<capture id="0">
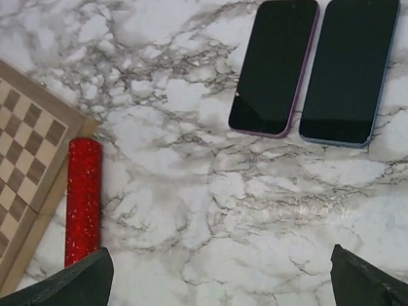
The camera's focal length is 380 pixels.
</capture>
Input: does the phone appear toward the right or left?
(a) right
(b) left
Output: (a)
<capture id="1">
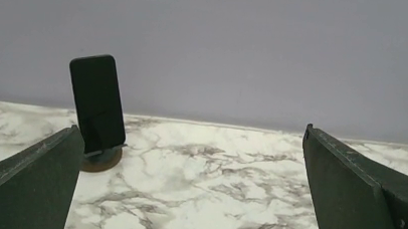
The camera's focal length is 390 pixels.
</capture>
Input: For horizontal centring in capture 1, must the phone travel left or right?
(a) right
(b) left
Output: (a)
